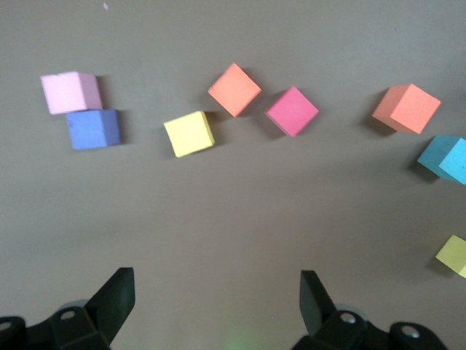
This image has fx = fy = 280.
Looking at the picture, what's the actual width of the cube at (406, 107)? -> around 8.5 cm
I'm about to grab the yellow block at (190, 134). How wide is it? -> around 6.8 cm
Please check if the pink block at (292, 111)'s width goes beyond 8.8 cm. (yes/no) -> no
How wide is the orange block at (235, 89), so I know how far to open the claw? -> around 6.1 cm
